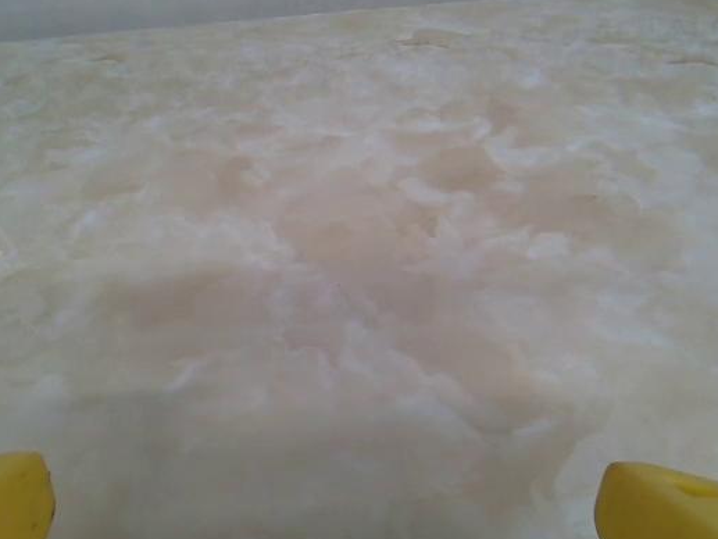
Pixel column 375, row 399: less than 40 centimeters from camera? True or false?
True
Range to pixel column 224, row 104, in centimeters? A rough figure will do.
Pixel column 224, row 104 sits about 32 centimeters away.
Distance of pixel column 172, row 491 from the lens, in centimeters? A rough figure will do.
16 centimeters.
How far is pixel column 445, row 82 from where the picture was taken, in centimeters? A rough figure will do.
Its depth is about 33 centimeters.
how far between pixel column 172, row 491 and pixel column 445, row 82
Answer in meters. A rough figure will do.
Just about 0.27 meters.
